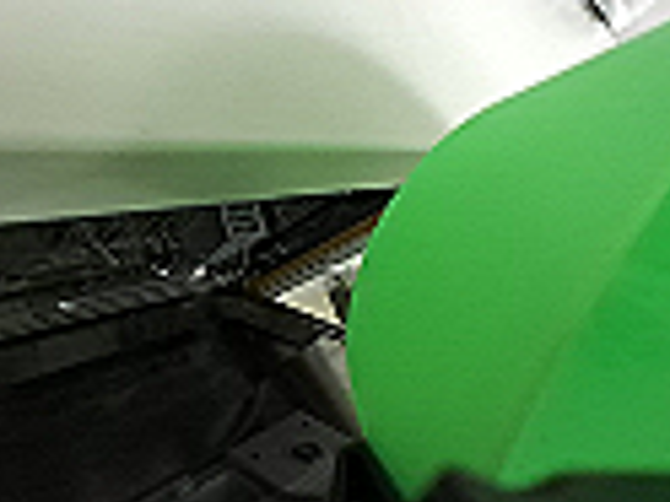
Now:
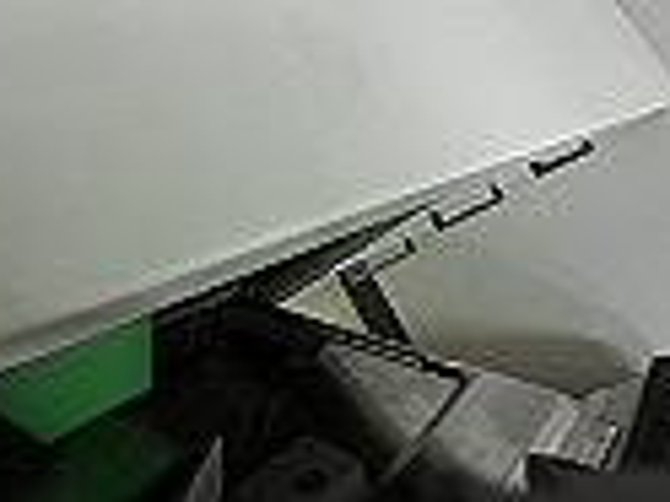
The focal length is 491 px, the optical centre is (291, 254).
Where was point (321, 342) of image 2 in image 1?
[312, 337]
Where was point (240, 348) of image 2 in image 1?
[232, 334]
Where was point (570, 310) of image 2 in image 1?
hidden
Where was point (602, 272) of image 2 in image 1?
hidden
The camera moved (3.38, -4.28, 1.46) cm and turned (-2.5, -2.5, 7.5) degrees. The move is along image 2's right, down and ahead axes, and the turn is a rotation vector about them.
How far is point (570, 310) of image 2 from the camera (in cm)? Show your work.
In image 1: hidden, so can't triangulate
Depth by eye ≈ 89.1 cm
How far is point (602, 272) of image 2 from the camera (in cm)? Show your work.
In image 1: hidden, so can't triangulate
Depth by eye ≈ 82.8 cm
